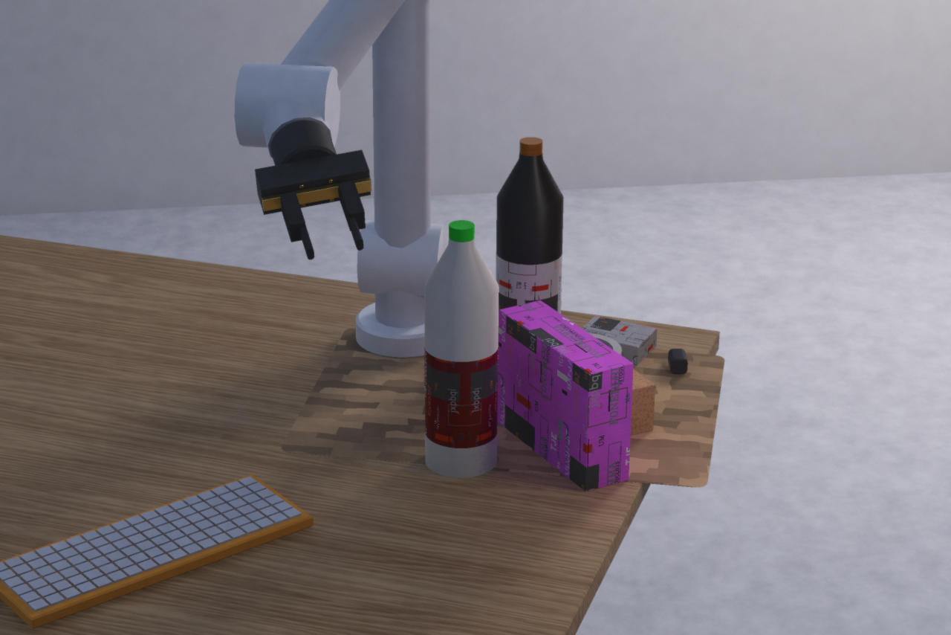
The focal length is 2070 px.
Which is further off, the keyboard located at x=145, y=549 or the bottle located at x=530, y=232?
the bottle
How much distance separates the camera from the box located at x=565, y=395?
2.46 m
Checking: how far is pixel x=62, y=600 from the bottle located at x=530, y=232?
0.81 m
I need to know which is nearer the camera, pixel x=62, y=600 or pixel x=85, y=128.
pixel x=62, y=600
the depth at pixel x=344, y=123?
5.17 m
